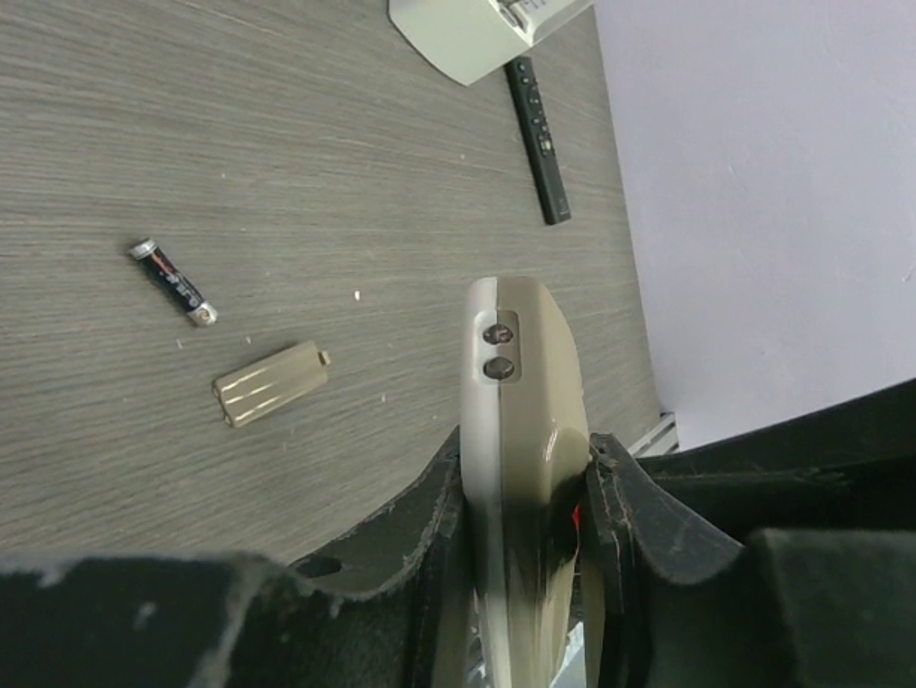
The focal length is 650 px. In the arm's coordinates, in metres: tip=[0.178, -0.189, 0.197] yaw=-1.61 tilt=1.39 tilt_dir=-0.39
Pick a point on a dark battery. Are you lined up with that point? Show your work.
Dark battery: pixel (152, 261)
Going straight down, the gripper lands at: (81, 480)
Offset right in the picture ≈ 0.004 m
Offset up in the picture ≈ 0.087 m
Picture right, in the arm's axes = (cos(yaw), sin(yaw)) = (cos(-1.61), sin(-1.61)) = (-0.039, -0.999)
Picture up, in the arm's axes = (-sin(yaw), cos(yaw)) = (0.999, -0.039)
Move = offset right × picture right + offset up × picture up = 0.004 × (-0.039, -0.999) + 0.087 × (0.999, -0.039) = (0.087, -0.007) m
New position = tip + move = (0.178, -0.189) + (0.087, -0.007) = (0.265, -0.196) m
Length of the move = √(0.087² + (-0.007)²) = 0.087 m
Lined up (within 0.02 m)? 0.087 ≥ 0.02, so no
